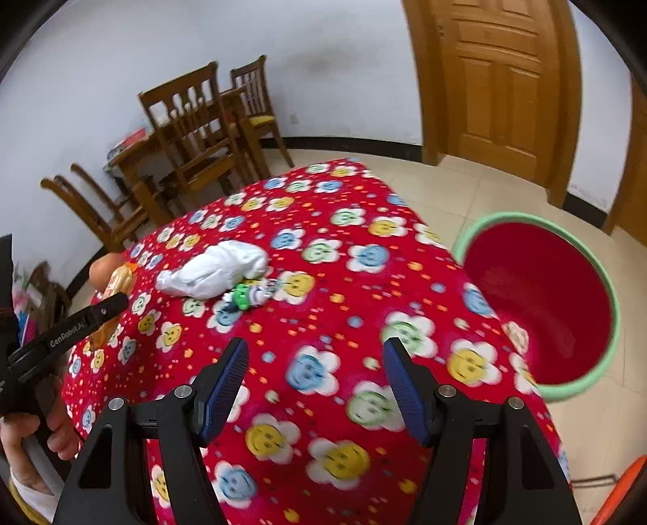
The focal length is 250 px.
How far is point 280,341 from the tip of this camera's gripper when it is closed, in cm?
7.1

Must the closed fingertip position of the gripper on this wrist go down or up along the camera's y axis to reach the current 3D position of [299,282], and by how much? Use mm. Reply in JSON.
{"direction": "up", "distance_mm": 32}

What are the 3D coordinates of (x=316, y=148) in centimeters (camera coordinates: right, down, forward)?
(-1.2, -108.3, 190.9)

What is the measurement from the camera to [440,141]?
1329mm

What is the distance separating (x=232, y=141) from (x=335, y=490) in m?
1.374

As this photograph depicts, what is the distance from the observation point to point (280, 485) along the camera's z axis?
116mm

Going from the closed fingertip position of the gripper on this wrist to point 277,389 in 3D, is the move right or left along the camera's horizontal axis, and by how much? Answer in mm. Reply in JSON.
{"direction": "left", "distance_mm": 30}

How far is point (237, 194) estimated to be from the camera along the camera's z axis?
1.282 ft

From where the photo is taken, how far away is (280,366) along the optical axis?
17.7cm

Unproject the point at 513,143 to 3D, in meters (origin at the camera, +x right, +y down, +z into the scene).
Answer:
(1.226, -0.834, 1.038)

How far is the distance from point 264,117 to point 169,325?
1641 mm

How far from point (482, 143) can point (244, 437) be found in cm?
182.0

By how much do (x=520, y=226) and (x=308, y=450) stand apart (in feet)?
1.160

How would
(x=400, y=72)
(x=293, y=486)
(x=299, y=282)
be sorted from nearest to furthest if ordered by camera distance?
(x=293, y=486), (x=299, y=282), (x=400, y=72)

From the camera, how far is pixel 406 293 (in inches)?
7.54

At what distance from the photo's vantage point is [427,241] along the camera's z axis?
22.3cm

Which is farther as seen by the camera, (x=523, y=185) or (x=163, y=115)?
(x=523, y=185)

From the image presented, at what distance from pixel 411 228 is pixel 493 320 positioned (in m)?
0.124

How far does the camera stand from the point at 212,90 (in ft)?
2.848

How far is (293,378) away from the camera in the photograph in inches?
6.61

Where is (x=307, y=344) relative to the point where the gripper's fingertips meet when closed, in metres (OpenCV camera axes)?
(-0.009, 0.015, 0.054)

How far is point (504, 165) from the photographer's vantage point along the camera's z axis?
1179mm

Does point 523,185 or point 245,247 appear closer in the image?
point 245,247

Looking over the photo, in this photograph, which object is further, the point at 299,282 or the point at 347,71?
the point at 347,71

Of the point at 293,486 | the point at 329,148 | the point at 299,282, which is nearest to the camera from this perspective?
the point at 293,486

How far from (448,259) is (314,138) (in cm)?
199.9

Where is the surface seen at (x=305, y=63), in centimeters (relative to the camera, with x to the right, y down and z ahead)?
(-9.2, -154.1, 131.2)
